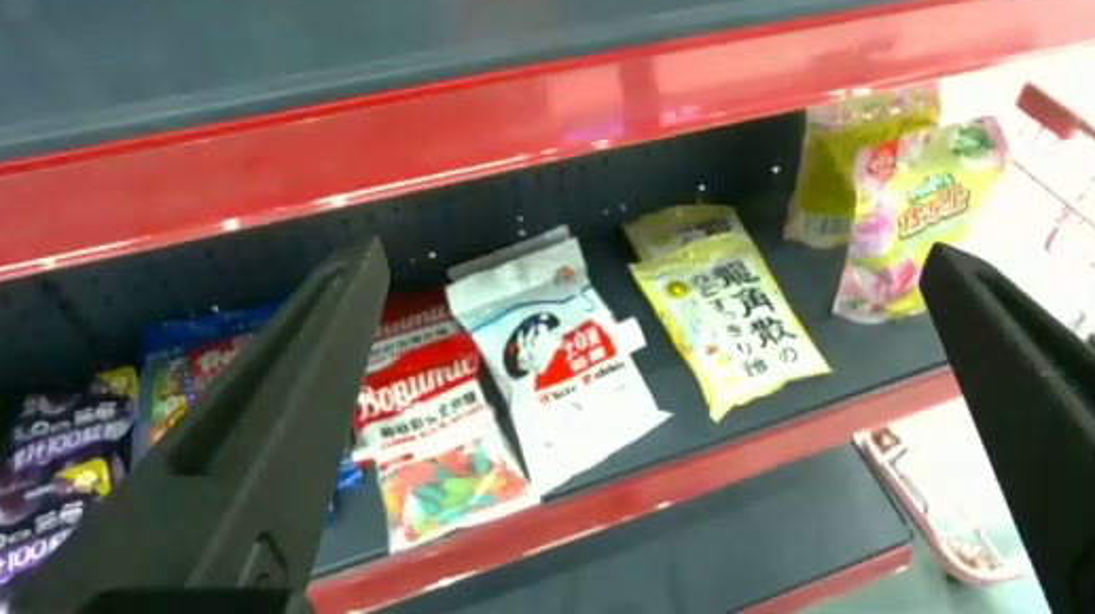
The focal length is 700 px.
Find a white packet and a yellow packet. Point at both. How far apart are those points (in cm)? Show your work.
White packet: at (530, 308), depth: about 66.9 cm
Yellow packet: at (708, 284), depth: about 71.7 cm
Gap across the image: about 18.0 cm
Depth gap = 71.7 - 66.9 = 4.8 cm
Straight-line distance = sqrt(gap across the image^2 + depth gap^2) = sqrt(18.0^2 + 4.8^2) = 18.6 cm
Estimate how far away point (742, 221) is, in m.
0.816
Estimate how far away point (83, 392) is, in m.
0.646
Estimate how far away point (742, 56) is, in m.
0.303
